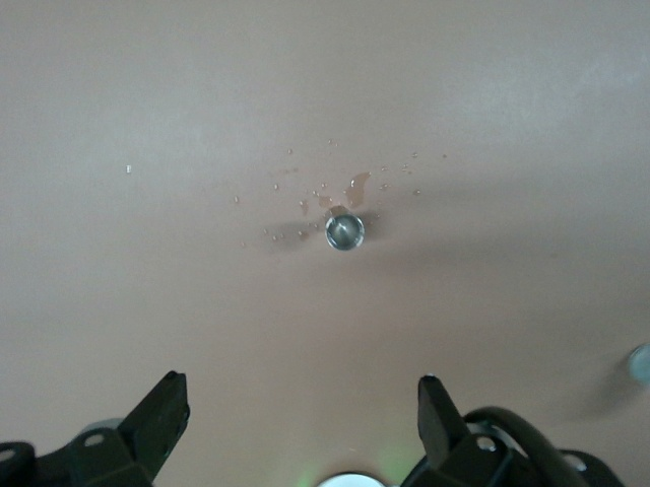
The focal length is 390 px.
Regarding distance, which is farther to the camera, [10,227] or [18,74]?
[10,227]

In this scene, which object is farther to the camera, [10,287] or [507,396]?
[507,396]

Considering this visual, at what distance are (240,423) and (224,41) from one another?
1.984 ft

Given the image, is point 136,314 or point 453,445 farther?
point 136,314

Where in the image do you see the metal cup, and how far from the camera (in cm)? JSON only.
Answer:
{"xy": [345, 232], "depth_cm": 49.6}

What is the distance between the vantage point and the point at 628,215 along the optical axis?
0.635 metres

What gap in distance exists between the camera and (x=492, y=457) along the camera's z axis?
10.2 centimetres

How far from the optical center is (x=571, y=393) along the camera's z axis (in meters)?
0.699

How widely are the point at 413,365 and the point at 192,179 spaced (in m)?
0.469

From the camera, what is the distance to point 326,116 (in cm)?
57.4

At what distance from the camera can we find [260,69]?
555 mm

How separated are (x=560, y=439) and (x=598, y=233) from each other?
0.385m

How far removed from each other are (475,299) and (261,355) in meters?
0.366

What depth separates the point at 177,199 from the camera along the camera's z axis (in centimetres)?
58.6

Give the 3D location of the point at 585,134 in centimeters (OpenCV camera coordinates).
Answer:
(39.8, -17.5, 60.3)

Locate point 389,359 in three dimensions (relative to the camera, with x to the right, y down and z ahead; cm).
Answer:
(10.4, 18.9, 66.4)

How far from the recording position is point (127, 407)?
25.81 inches

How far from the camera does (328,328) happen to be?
0.645m
